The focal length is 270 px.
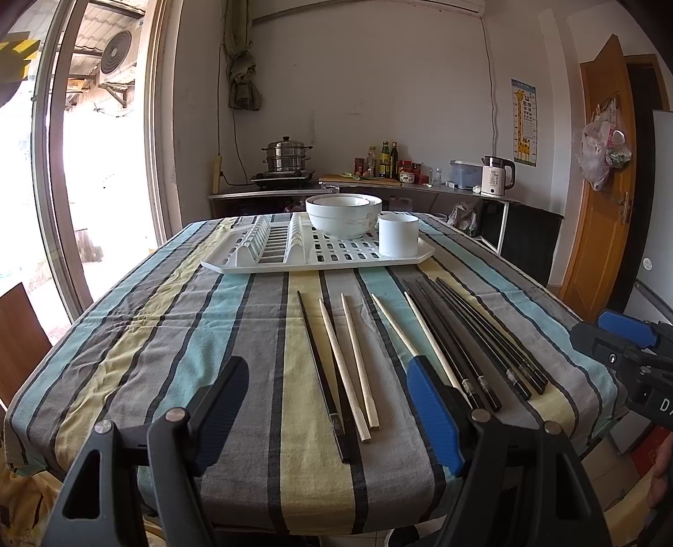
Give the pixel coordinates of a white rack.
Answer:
(322, 258)

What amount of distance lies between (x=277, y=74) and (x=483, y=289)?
192.2cm

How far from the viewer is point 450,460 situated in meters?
0.060

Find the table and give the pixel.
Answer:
[162,294]

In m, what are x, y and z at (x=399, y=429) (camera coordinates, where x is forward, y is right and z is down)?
(0.164, 0.045, 0.108)

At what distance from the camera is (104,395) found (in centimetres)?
15.7

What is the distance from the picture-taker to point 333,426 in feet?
0.544

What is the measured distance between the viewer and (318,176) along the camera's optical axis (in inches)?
70.15

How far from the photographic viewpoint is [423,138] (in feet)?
5.337

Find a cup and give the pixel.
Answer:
[398, 235]

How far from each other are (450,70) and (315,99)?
99.3 centimetres

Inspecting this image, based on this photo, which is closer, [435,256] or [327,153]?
[435,256]

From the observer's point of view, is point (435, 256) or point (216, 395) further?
point (435, 256)

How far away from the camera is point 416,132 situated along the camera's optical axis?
1.618 metres

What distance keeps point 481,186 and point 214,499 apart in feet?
5.589

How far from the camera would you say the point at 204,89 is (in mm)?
1142

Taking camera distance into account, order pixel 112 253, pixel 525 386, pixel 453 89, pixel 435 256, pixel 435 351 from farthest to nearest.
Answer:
pixel 112 253 > pixel 453 89 > pixel 435 256 > pixel 435 351 > pixel 525 386

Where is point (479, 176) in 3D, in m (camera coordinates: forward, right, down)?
(1.469, 0.905, -0.621)

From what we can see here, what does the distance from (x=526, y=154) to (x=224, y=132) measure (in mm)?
2150

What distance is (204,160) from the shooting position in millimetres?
1306
